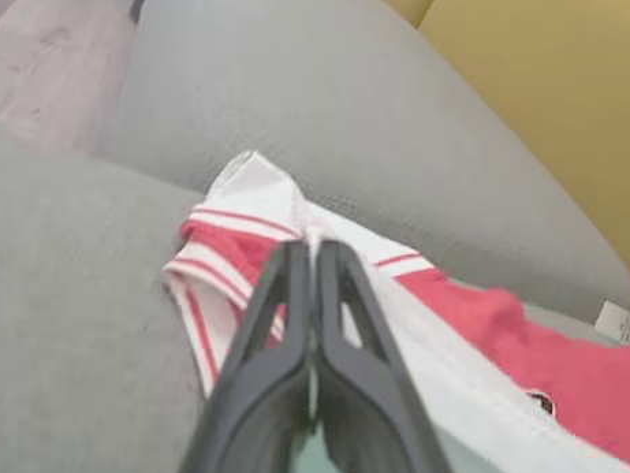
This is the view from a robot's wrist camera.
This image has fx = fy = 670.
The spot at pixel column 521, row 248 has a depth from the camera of 650 mm.
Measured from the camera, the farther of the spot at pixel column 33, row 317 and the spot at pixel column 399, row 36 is the spot at pixel column 399, row 36.
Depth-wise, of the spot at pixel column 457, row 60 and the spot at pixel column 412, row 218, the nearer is the spot at pixel column 412, row 218.
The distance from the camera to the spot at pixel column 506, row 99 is 1181 mm.
